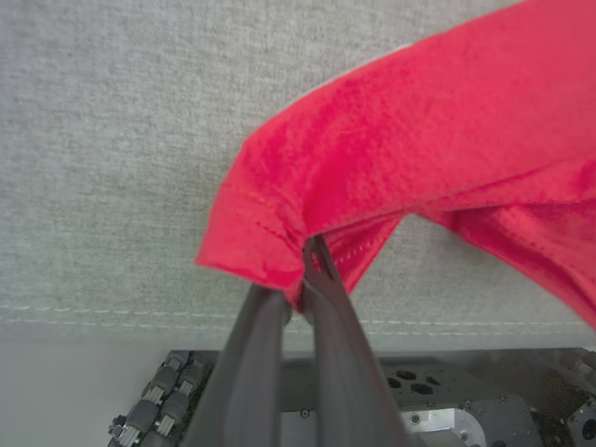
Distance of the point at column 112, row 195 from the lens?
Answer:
9.4 cm.
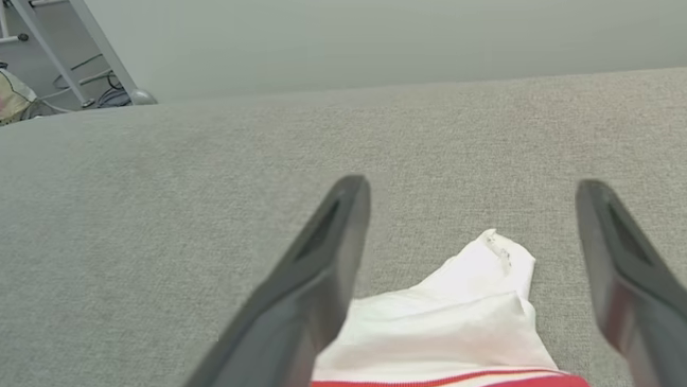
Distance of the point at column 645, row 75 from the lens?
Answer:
40.7 cm.
